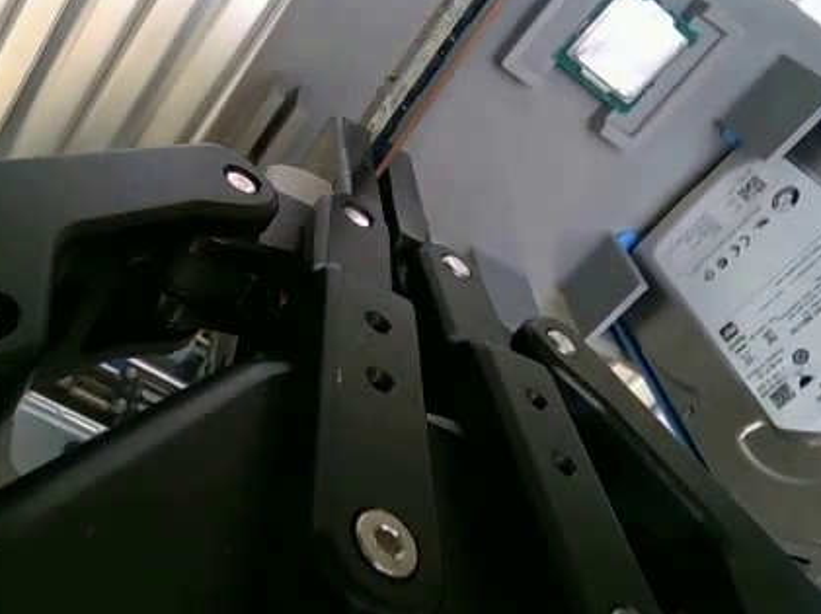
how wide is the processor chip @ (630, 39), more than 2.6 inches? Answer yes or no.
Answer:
No.
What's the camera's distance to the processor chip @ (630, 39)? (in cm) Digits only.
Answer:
27.0
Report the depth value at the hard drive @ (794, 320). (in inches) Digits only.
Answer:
9.3
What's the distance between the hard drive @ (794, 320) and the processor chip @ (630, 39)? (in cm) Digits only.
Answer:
10.6
